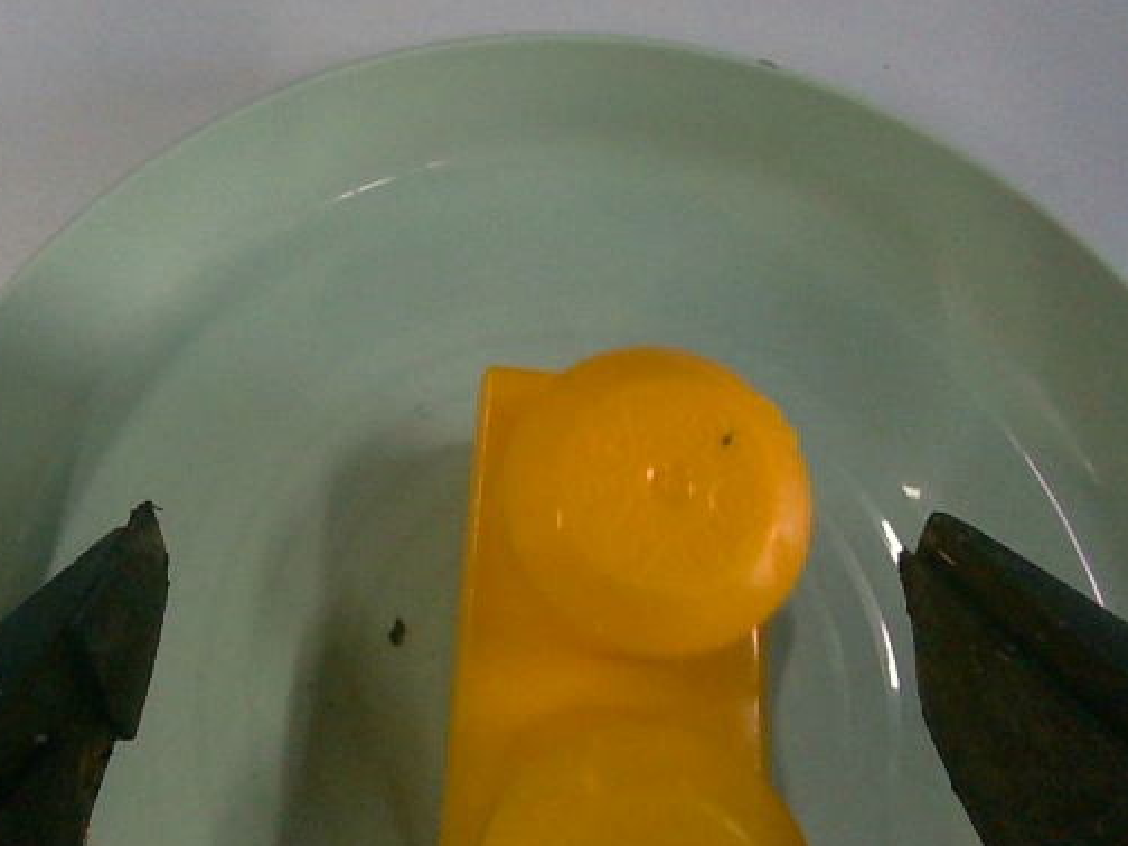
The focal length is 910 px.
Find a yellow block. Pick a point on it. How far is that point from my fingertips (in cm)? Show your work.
Where the fingertips would meet: pixel (529, 562), depth: about 10.0 cm
Yellow block: pixel (623, 632), depth: about 7.6 cm
Ahead = object depth - fingertip depth = 7.6 - 10.0 = -2.4 cm
Right of the fingertips: about 0.6 cm
Down from the fingertips: about 0.0 cm
Straight-line distance = sqrt(ahead^2 + right^2 + down^2) = sqrt((-2.4)^2 + 0.6^2 + 0.0^2) = 2.5 cm
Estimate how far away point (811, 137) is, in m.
0.134
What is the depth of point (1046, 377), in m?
0.128
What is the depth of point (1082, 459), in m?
0.126
